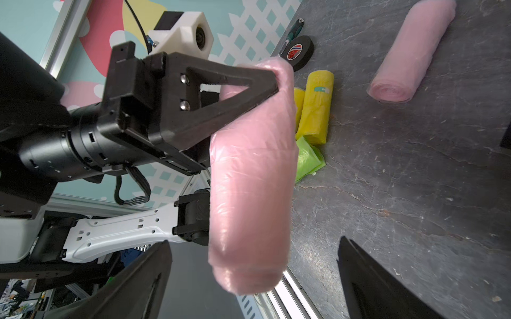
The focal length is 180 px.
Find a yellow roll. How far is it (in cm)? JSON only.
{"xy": [313, 127], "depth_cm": 32.1}
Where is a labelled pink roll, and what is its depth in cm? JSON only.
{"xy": [402, 71], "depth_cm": 25.0}
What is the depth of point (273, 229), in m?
0.102
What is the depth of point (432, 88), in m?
0.257
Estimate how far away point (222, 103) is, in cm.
11.7
